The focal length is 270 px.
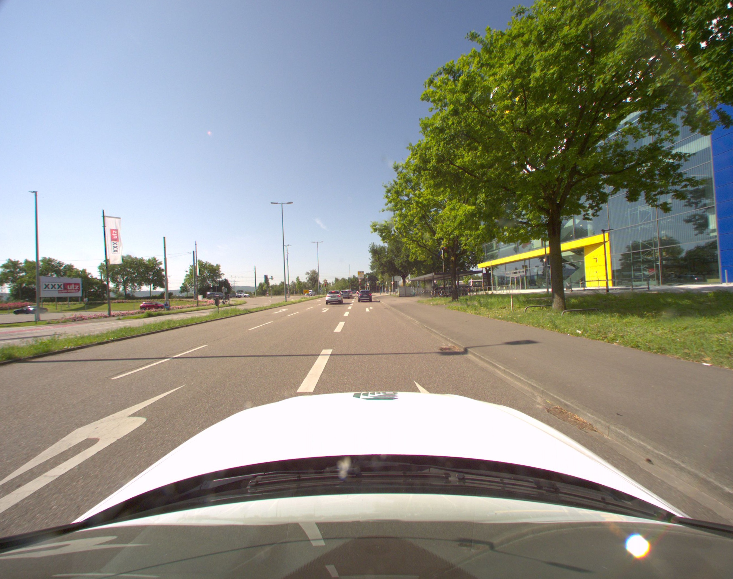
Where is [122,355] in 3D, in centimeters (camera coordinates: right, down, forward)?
(-634, 170, 698)

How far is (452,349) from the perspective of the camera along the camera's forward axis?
7.00 metres

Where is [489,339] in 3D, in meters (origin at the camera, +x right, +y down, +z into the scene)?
(3.15, 1.36, 7.36)

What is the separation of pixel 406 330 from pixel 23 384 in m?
9.26

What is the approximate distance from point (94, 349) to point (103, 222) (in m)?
30.8

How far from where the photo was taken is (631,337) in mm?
5952

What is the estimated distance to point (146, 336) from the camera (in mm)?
10108

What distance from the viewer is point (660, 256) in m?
21.4

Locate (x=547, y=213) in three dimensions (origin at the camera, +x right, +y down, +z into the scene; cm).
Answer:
(770, -320, 1202)

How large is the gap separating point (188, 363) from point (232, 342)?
252 cm

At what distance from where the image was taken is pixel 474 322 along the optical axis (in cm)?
1058

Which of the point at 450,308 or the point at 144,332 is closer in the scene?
the point at 144,332

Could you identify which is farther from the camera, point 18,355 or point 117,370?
point 18,355

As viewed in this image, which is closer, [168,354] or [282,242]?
[168,354]

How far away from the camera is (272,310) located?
2258 centimetres

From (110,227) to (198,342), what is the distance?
32.1 meters

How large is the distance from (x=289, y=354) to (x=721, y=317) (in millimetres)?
11182

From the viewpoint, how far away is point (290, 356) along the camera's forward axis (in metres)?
6.46

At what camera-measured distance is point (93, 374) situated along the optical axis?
526 cm

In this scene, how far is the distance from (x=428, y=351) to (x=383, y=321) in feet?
22.6

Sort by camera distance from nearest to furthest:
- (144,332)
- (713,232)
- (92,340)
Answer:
(92,340) → (144,332) → (713,232)

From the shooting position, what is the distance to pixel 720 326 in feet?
20.3

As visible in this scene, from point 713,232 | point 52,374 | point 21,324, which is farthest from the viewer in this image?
point 21,324
